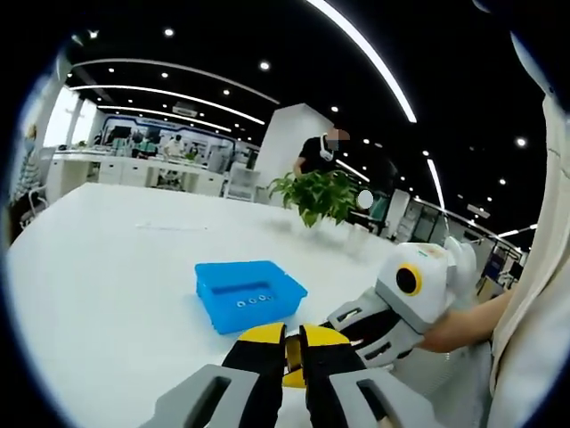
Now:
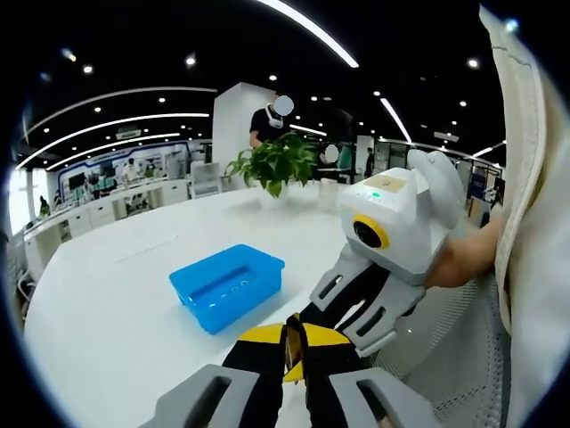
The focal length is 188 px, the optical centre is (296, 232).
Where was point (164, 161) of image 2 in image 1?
[208, 151]
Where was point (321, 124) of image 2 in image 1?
[364, 168]
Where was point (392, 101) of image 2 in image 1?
[437, 164]
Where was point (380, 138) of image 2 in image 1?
[416, 198]
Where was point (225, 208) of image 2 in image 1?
[257, 219]
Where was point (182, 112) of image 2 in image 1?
[240, 111]
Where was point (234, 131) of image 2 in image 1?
[283, 147]
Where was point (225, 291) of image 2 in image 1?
[243, 299]
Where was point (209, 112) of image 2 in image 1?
[266, 121]
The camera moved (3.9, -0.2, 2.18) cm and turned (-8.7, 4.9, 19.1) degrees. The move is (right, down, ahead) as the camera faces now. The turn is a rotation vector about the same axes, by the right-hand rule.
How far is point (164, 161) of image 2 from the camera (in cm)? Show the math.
Match in image 1: (208, 151)
Lens distortion: too large to triangulate
Depth ≈ 402.9 cm
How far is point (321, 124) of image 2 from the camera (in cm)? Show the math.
Match in image 1: (364, 168)
Lens distortion: too large to triangulate
Depth ≈ 446.8 cm
